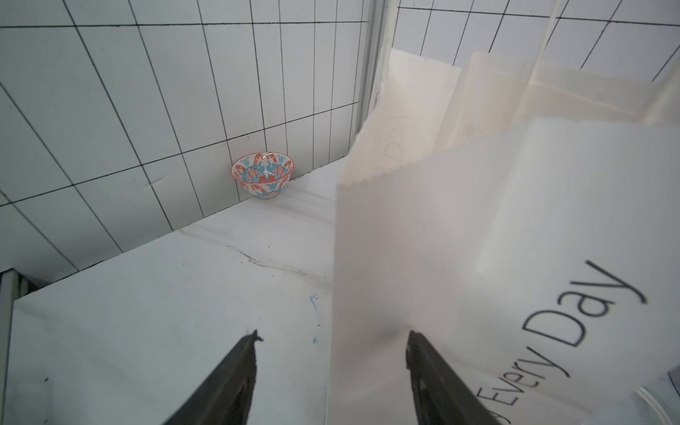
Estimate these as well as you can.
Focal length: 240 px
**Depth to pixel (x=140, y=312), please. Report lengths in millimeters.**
290 millimeters

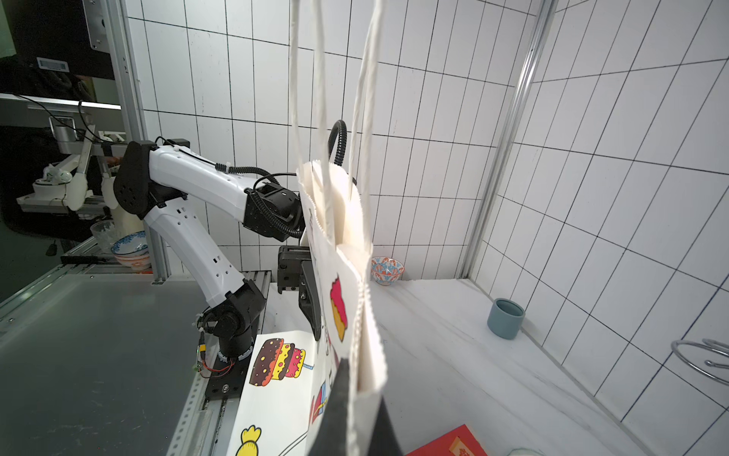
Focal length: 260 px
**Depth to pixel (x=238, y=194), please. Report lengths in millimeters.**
388 millimeters

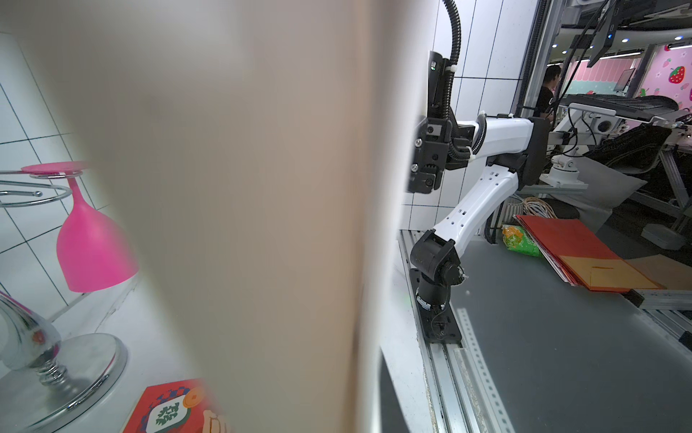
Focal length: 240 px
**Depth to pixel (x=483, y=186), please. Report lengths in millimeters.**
471 millimeters

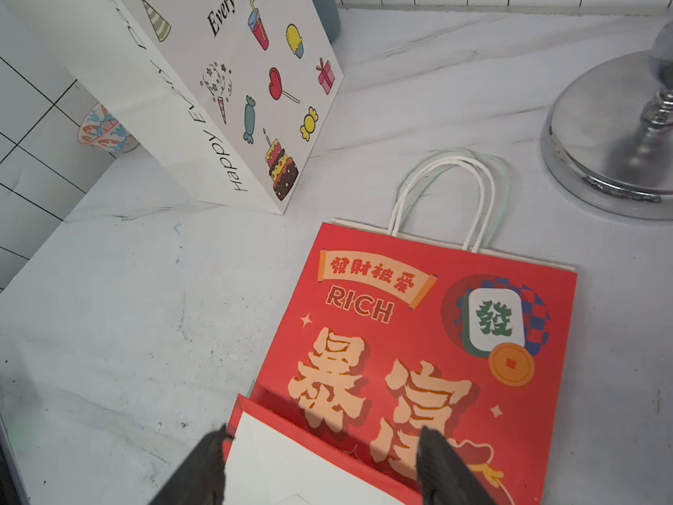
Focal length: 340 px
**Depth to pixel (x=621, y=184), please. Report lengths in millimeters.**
258 millimeters

